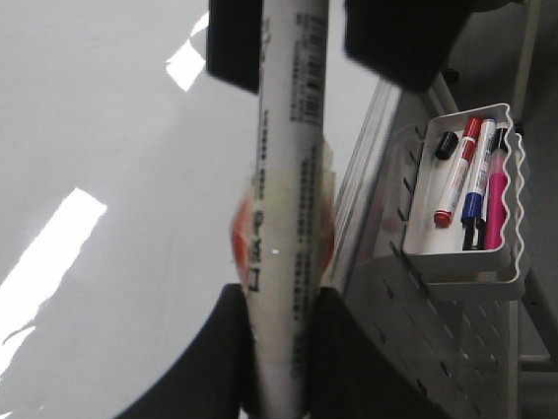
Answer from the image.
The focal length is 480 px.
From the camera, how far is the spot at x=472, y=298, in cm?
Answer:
45.8
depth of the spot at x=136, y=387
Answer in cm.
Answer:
21.3
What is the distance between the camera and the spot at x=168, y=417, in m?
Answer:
0.067
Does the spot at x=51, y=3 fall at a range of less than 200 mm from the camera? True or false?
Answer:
false
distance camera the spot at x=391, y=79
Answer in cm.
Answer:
9.5
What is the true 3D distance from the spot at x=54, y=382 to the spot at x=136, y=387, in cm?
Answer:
3.3
